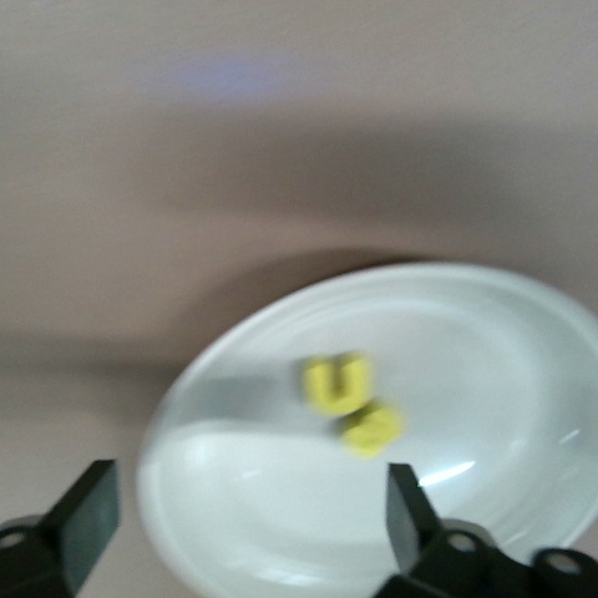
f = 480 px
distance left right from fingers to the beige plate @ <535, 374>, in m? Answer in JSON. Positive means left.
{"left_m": -0.114}
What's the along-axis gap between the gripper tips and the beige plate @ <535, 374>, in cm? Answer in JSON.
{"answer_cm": 3.8}
